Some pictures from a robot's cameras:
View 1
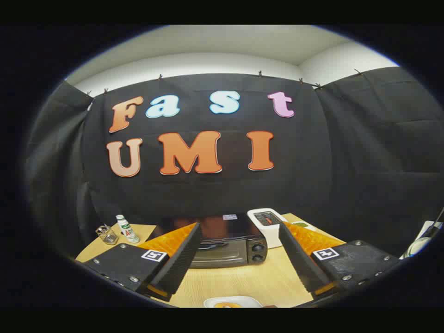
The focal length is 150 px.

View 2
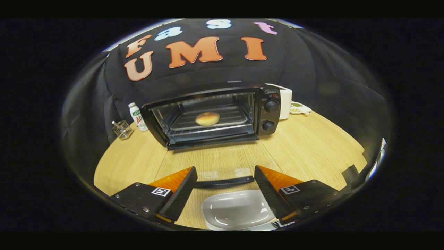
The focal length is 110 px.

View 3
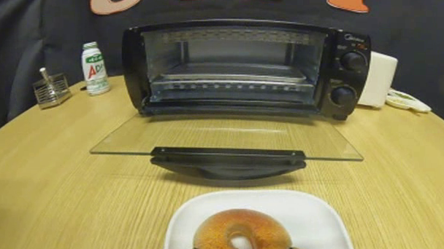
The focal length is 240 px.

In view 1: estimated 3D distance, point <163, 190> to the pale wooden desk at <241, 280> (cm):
73.9
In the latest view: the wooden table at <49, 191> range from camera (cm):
23.7
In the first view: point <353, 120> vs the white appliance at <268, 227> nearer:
white appliance at <268, 227>
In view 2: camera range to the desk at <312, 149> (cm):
28.8
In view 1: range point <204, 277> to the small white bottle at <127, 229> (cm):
41.3
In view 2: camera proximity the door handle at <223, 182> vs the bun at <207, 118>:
door handle
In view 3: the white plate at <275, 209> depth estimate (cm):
19.9
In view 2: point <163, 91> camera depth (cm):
73.8
